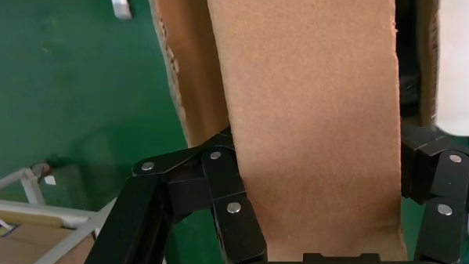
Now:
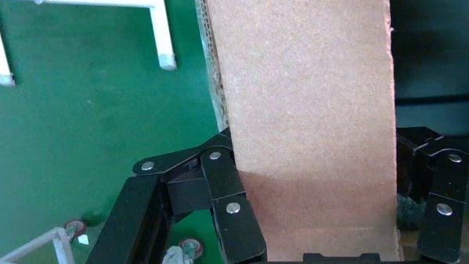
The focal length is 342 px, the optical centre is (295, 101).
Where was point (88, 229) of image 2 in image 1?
[55, 170]
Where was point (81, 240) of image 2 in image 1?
[47, 180]
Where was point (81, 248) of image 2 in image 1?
[48, 188]
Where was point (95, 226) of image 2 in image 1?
[62, 169]
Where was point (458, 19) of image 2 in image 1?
out of view
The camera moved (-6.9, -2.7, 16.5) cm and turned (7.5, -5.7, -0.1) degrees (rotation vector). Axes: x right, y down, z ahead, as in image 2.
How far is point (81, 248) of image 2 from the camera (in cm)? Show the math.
In image 1: (48, 188)
Lens distortion: small
With the camera's turn undone = (48, 188) rotated by (-7.5, 5.7, 0.1) degrees = (88, 230)
Disparity in y = 230 - 248 = -18 px
Pixels from centre = 230 - 101 = 129 px
Depth = (focal length * move down - pixels from centre * move ahead) / disparity = (342 * (-2.7) - 129 * 16.5) / (-18) = (-923.4 - 2128.5) / (-18) = -3051.9 / (-18) = 169.6 cm
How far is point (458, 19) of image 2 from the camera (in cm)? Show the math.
In image 1: out of view, so can't triangulate
Depth ~ 37.8 cm
